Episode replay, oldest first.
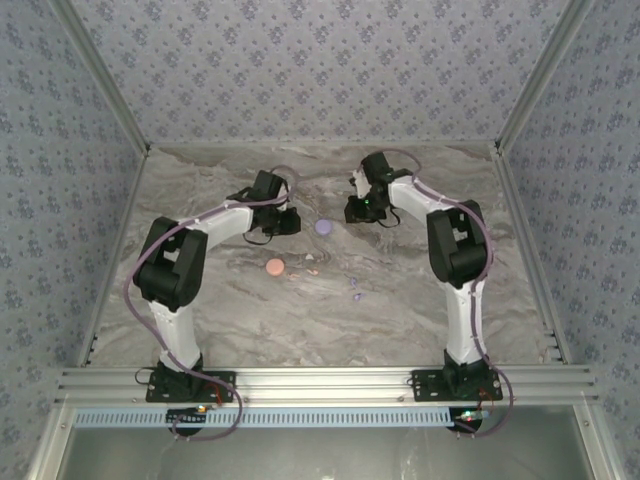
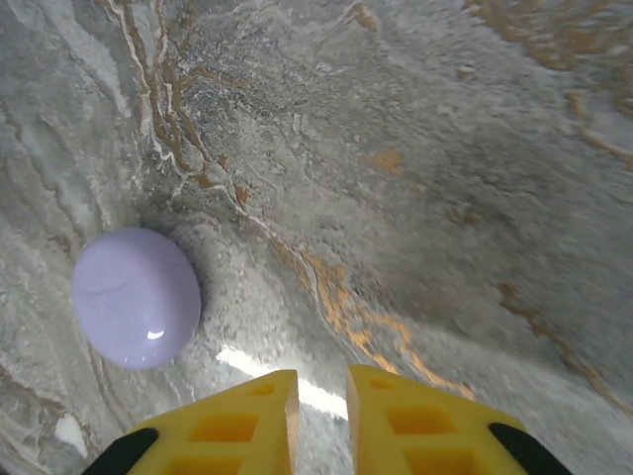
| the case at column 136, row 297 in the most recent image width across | 0.04 metres |
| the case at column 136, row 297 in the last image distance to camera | 0.12 metres |
